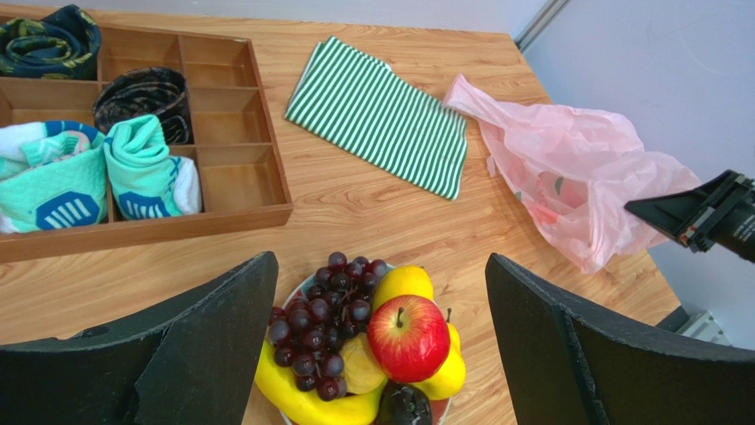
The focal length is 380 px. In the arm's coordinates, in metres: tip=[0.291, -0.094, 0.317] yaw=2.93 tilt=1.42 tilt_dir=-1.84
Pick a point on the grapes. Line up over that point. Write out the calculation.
Grapes: at (314, 332)
Spot straight below the gripper: (281, 360)
Offset right in the picture ≈ 0.024 m
Offset up in the picture ≈ 0.023 m
Picture right, in the arm's axes = (cos(yaw), sin(yaw)) = (cos(2.93), sin(2.93)) = (-0.978, 0.210)
Picture up, in the arm's axes = (-sin(yaw), cos(yaw)) = (-0.210, -0.978)
Move = offset right × picture right + offset up × picture up = 0.024 × (-0.978, 0.210) + 0.023 × (-0.210, -0.978) = (-0.028, -0.017) m
Goal = tip + move = (0.291, -0.094) + (-0.028, -0.017) = (0.263, -0.111) m
Distance to move = √((-0.028)² + (-0.017)²) = 0.033 m
Lined up before the move (within 0.02 m)? 0.033 ≥ 0.02, so no
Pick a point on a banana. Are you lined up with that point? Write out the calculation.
Banana: at (297, 403)
Spot straight below the gripper: (281, 360)
Offset right in the picture ≈ 0.022 m
Offset up in the picture ≈ -0.031 m
Picture right, in the arm's axes = (cos(yaw), sin(yaw)) = (cos(2.93), sin(2.93)) = (-0.978, 0.210)
Picture up, in the arm's axes = (-sin(yaw), cos(yaw)) = (-0.210, -0.978)
Move = offset right × picture right + offset up × picture up = 0.022 × (-0.978, 0.210) + (-0.031) × (-0.210, -0.978) = (-0.015, 0.035) m
Goal = tip + move = (0.291, -0.094) + (-0.015, 0.035) = (0.276, -0.059) m
Distance to move = √((-0.015)² + 0.035²) = 0.038 m
Lined up (within 0.02 m)? 0.038 ≥ 0.02, so no
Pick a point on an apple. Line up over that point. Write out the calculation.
Apple: at (409, 337)
Spot straight below the gripper: (281, 360)
Offset right in the picture ≈ 0.099 m
Offset up in the picture ≈ 0.019 m
Picture right, in the arm's axes = (cos(yaw), sin(yaw)) = (cos(2.93), sin(2.93)) = (-0.978, 0.210)
Picture up, in the arm's axes = (-sin(yaw), cos(yaw)) = (-0.210, -0.978)
Move = offset right × picture right + offset up × picture up = 0.099 × (-0.978, 0.210) + 0.019 × (-0.210, -0.978) = (-0.101, 0.002) m
Goal = tip + move = (0.291, -0.094) + (-0.101, 0.002) = (0.190, -0.092) m
Distance to move = √((-0.101)² + 0.002²) = 0.101 m
Lined up before the move (within 0.02 m)? 0.101 ≥ 0.02, so no
